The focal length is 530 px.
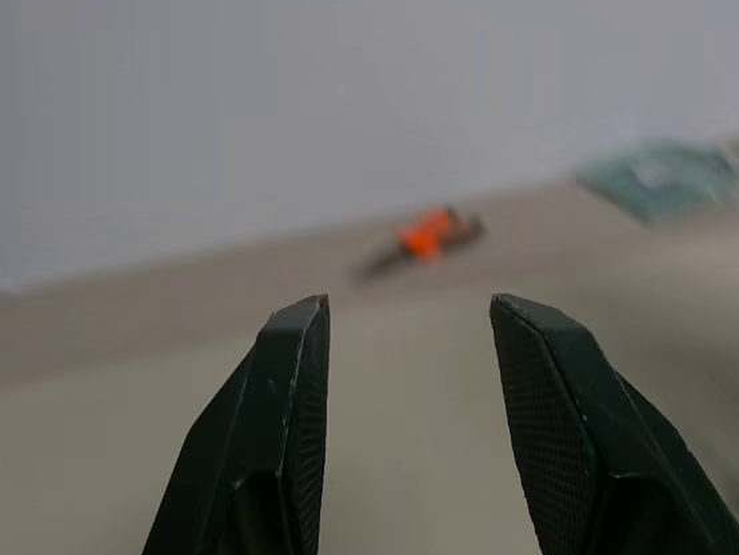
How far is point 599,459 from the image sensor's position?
0.061m

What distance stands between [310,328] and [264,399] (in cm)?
1.8

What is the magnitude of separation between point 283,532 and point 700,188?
1.881 feet

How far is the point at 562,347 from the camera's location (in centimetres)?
7.4

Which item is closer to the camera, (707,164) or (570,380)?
(570,380)

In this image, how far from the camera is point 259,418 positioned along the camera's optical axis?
6.6 cm

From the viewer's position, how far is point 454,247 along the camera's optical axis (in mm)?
474

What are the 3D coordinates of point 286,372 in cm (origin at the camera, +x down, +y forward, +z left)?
(1.3, 7.1, 1.1)

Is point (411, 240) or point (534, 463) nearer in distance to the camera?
point (534, 463)

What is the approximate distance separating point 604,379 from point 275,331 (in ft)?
0.152

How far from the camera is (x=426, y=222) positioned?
0.524 meters

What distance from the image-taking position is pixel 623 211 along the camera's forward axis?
19.47 inches

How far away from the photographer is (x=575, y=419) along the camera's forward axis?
0.065 m

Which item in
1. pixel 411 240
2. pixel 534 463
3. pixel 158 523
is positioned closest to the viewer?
pixel 158 523

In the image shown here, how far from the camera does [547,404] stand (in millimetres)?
74

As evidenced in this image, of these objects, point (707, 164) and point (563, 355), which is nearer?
point (563, 355)

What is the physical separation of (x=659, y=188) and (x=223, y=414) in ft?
1.845

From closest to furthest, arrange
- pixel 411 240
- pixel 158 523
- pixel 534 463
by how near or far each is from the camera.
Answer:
pixel 158 523 < pixel 534 463 < pixel 411 240

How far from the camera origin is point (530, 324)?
81 millimetres

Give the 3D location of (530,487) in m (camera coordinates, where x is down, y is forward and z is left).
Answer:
(0.033, 0.084, -0.025)

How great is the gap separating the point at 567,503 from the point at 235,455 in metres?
0.043

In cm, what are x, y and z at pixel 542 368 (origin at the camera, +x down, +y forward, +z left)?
(1.3, 7.5, -2.5)
